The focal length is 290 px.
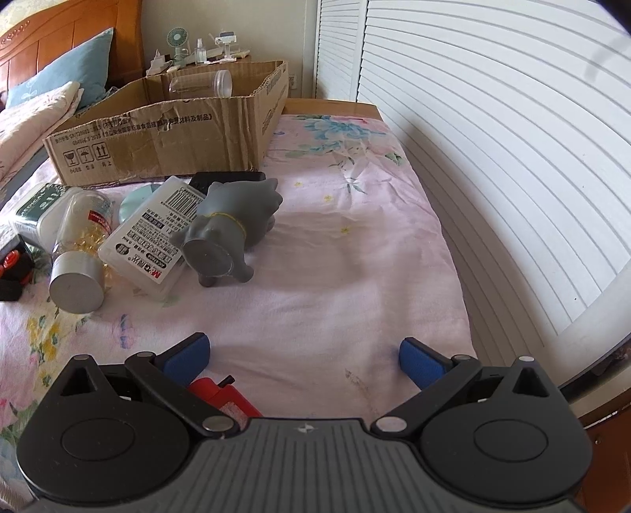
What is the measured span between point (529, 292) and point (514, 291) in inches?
1.06

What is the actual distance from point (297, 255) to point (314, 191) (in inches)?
2.96

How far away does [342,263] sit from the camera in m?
0.188

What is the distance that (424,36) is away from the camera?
34.1 centimetres

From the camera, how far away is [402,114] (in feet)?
1.611

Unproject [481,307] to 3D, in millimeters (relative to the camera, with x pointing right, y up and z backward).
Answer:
(242, -49, -352)

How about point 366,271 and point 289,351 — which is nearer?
point 289,351

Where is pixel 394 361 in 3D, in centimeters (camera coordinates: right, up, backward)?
(4.7, -4.7, -14.4)

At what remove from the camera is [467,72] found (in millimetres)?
283

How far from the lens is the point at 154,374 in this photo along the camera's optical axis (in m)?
0.074

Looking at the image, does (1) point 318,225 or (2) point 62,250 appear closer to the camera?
(2) point 62,250

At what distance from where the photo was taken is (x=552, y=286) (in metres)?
0.225

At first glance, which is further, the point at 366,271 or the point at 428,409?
the point at 366,271

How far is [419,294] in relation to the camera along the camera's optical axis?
6.78 inches

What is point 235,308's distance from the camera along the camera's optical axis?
0.166 meters

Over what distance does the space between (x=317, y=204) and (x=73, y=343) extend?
0.207 metres

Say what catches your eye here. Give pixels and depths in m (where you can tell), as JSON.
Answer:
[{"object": "silver lid", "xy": [79, 253], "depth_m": 0.142}, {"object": "white barcode case", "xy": [158, 237], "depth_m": 0.175}, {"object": "red toy", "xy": [221, 399]}]

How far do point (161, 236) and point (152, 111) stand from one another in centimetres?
12.1
